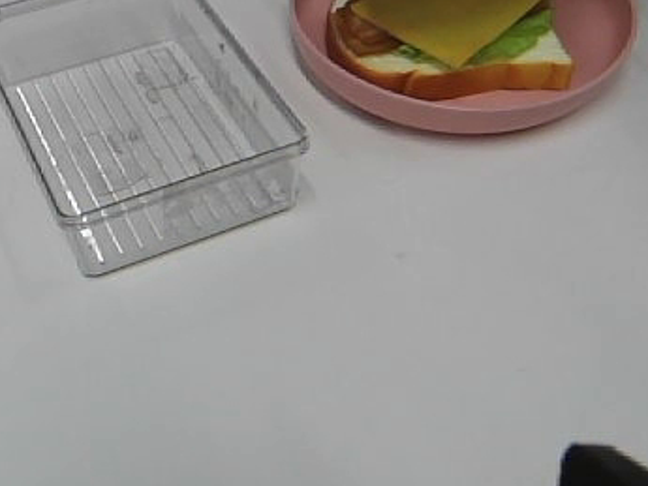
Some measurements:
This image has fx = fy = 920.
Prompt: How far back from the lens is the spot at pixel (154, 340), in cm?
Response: 43.8cm.

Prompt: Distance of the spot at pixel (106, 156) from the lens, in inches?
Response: 20.6in.

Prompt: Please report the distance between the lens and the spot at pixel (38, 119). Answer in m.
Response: 0.545m.

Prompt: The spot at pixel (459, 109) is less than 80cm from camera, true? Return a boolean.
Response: True

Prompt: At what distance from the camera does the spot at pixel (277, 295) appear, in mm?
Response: 460mm.

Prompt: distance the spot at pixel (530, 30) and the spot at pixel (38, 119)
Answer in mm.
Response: 297mm.

